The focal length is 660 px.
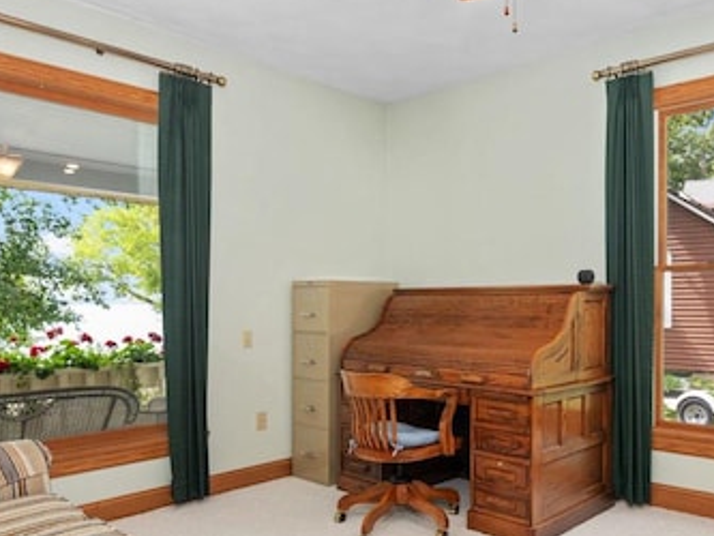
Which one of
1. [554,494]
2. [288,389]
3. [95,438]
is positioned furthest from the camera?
[288,389]

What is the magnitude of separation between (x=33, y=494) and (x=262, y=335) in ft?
5.88

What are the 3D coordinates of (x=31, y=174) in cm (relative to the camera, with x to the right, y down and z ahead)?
(-162, -47, 368)

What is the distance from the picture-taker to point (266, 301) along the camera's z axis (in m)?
4.38

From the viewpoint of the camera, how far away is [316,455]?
13.9ft

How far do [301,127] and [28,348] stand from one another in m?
2.09

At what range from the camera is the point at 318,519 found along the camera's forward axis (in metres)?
3.52

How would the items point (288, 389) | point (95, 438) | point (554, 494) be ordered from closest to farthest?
point (554, 494) < point (95, 438) < point (288, 389)

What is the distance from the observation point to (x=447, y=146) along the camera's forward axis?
15.2ft

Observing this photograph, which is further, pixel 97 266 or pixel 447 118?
pixel 447 118

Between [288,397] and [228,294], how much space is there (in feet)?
2.66

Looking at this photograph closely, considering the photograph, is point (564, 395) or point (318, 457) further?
point (318, 457)

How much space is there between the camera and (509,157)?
13.9 ft

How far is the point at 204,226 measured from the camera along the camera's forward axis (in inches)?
158

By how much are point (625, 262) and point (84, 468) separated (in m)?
3.07

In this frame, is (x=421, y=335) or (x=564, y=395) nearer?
(x=564, y=395)

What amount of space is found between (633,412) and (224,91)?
121 inches

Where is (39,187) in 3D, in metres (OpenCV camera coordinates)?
(-1.59, -0.41, 3.71)

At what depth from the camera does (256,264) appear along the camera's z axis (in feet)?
14.2

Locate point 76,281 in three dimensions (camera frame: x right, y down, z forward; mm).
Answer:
(-1469, 82, 3817)

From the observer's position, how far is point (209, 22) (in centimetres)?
382

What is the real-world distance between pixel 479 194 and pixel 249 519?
245 cm

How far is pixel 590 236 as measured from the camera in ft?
12.3
